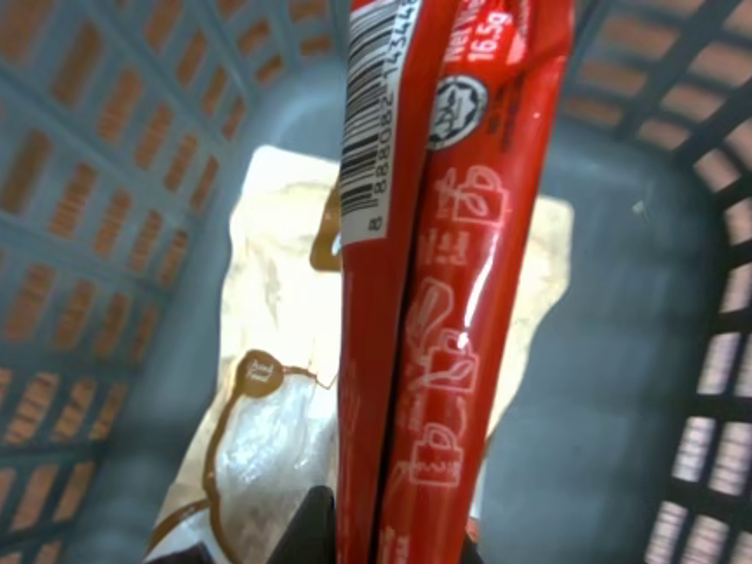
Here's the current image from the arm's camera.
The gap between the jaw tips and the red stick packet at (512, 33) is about 0.075 m.
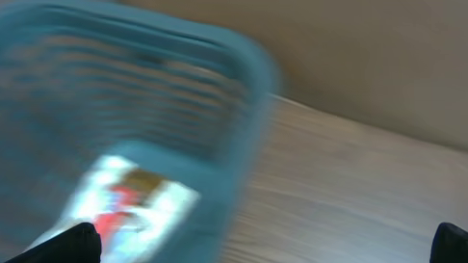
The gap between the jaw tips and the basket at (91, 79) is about 0.380 m.
